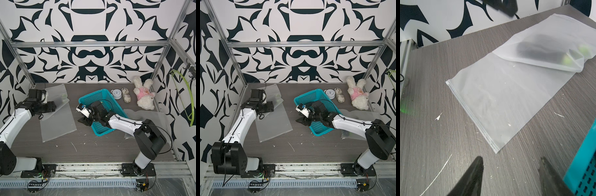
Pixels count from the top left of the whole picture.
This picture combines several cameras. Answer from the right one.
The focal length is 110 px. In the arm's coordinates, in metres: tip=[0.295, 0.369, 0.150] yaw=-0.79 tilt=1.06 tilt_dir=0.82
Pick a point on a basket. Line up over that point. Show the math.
Basket: pixel (590, 132)
Where the gripper would land: (519, 170)
Error right in the image ≈ 0.087 m
Error up in the image ≈ 0.031 m
Image right, in the arm's axes = (cos(yaw), sin(yaw)) = (cos(-0.79), sin(-0.79)) = (0.704, -0.710)
Image up, in the arm's axes = (-sin(yaw), cos(yaw)) = (0.710, 0.704)
Move = error right × image right + error up × image up = 0.087 × (0.704, -0.710) + 0.031 × (0.710, 0.704) = (0.083, -0.040) m
Target = tip + move = (0.295, 0.369) + (0.083, -0.040) = (0.378, 0.329) m
Length of the move = √(0.083² + (-0.040)²) = 0.092 m
Lined up before moving (within 0.02 m)? 0.092 ≥ 0.02, so no
